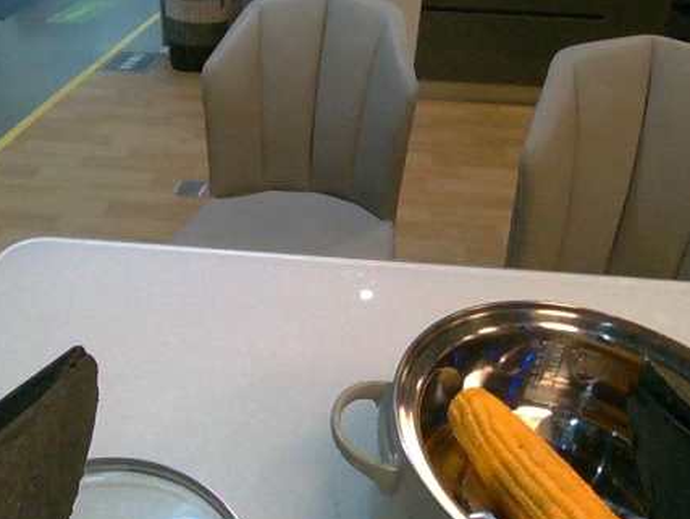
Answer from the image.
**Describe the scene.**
A shiny metal pot holding a yellow ear of corn sits on a white table, with part of a clear, metal-rimmed lid nearby. Two upholstered chairs stand on the far side, on a wood-look floor. Dark gripper fingers show at the left and right edges.

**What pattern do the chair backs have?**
The chair backs have vertical seams that divide them into padded panels.

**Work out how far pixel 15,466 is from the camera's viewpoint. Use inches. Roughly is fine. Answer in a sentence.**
The estimated depth of pixel 15,466 from the camera is 3 inches.

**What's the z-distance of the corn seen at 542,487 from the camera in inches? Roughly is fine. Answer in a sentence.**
From the lens, the corn seen at 542,487 is about 16 inches away.

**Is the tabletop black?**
No, the tabletop is white.

